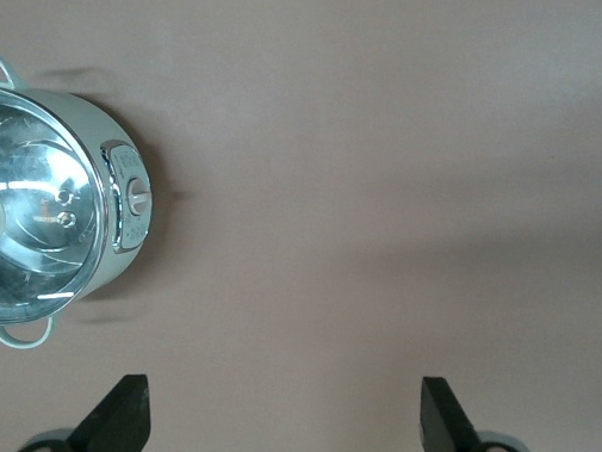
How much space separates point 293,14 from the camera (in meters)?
0.543

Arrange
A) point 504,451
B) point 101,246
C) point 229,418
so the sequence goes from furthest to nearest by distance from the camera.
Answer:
point 229,418
point 101,246
point 504,451

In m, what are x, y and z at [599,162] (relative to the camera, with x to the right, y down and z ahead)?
(0.368, -0.078, 0.555)

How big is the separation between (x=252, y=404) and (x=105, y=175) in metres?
0.368

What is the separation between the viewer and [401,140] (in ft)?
1.848

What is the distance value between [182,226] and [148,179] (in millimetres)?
88

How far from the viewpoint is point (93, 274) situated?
0.473 meters

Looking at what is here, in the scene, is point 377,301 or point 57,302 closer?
point 57,302

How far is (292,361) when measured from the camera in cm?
62.4

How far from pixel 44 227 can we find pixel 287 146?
30.5 centimetres

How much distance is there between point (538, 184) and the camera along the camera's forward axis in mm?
564

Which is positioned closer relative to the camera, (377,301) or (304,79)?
(304,79)

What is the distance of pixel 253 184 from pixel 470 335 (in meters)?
0.347

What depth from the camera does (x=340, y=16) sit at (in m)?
0.541

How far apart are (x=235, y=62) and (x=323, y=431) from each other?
50.2 cm

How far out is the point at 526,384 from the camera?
61.3cm

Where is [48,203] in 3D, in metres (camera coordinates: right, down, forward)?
(-0.295, -0.026, 0.545)

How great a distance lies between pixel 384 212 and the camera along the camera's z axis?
1.905ft

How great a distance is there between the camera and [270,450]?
0.651m

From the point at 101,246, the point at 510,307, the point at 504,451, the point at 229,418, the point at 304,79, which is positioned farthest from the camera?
the point at 229,418

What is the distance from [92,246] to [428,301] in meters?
0.406

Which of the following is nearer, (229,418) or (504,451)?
(504,451)

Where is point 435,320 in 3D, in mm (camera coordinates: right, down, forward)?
(178, 124, 603)
